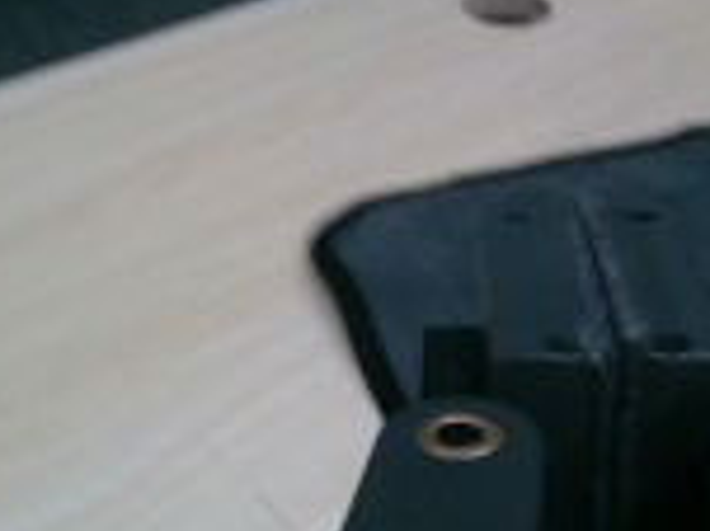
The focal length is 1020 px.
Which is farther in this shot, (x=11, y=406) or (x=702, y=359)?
(x=11, y=406)

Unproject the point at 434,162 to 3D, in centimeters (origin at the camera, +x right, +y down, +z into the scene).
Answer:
(3.5, -4.4, 43.3)

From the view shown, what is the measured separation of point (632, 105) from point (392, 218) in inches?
5.69

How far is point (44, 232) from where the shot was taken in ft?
1.320

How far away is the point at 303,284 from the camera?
376mm

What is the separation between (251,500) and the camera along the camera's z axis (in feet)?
1.001

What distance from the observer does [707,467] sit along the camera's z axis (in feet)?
0.246

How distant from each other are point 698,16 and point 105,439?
0.385 m

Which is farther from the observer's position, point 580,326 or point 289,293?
point 289,293

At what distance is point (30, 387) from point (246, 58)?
21.8 centimetres

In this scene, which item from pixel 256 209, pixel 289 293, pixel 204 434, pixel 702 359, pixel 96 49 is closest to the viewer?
pixel 702 359

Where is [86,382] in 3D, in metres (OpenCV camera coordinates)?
(-0.084, 0.037, 0.343)

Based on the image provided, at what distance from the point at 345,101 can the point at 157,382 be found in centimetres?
18.2

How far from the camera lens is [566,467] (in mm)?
81

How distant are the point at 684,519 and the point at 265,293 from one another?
299 millimetres

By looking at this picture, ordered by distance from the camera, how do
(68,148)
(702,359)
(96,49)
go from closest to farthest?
(702,359), (68,148), (96,49)

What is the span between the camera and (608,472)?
0.081m

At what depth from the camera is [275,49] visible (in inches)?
19.99

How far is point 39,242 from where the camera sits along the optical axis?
0.399 m

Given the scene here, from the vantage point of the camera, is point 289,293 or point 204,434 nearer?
point 204,434

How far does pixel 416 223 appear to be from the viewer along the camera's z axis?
0.397 metres

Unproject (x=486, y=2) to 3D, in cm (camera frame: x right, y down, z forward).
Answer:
(7.3, -14.5, 54.9)

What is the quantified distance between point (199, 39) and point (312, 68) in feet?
0.209
